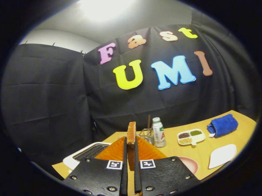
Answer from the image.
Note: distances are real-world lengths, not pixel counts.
Query: distance the spot at <128, 61> and the spot at <173, 134>
Result: 92.7 cm
Query: distance the spot at <172, 50> and the spot at <100, 52>
Result: 96.1 cm
Query: distance the spot at <166, 52> and the spot at <161, 135>
Result: 89.3 cm
Query: What depth would a depth sensor at the camera report for the spot at <85, 76>?
Result: 115.2 cm
Query: What depth would a depth sensor at the camera report for the spot at <166, 52>?
Result: 77.7 cm
Query: Could you estimate how far the spot at <173, 134> is from the camera?
Result: 51.8 cm
Query: Where along the depth axis is the spot at <161, 135>, counting from the camera?
Result: 40.4 cm
Query: which one is more distant the spot at <100, 52> or the spot at <172, 50>
Result: the spot at <100, 52>
